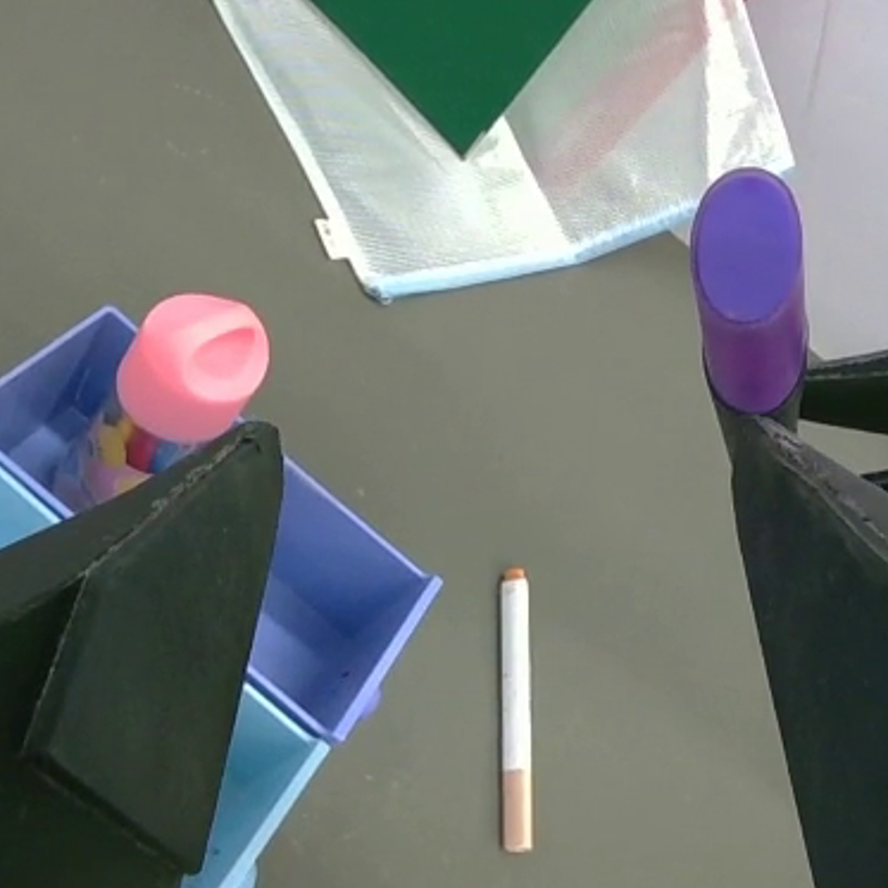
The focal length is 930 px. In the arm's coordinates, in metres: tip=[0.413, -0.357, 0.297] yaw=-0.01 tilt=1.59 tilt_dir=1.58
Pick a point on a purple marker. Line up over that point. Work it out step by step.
Purple marker: pixel (746, 241)
Spot straight below the gripper: (155, 818)
Error right in the image ≈ 0.015 m
Error up in the image ≈ 0.010 m
Image right, in the arm's axes = (cos(yaw), sin(yaw)) = (cos(-0.01), sin(-0.01)) = (1.000, -0.010)
Image up, in the arm's axes = (-sin(yaw), cos(yaw)) = (0.010, 1.000)
Move = error right × image right + error up × image up = 0.015 × (1.000, -0.010) + 0.010 × (0.010, 1.000) = (0.015, 0.010) m
Target = tip + move = (0.413, -0.357) + (0.015, 0.010) = (0.428, -0.347) m
Length of the move = √(0.015² + 0.010²) = 0.018 m
Already lined up (within 0.02 m)? 0.018 < 0.02, so yes
